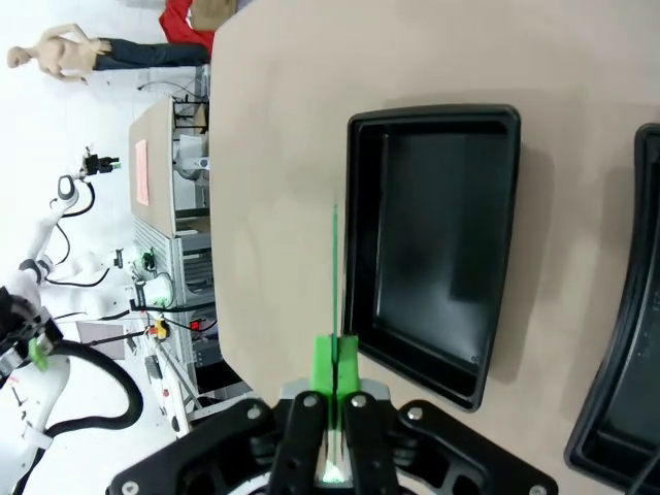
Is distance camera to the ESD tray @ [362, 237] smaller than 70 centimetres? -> Yes
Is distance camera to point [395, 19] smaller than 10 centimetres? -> No
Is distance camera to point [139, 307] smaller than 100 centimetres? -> No
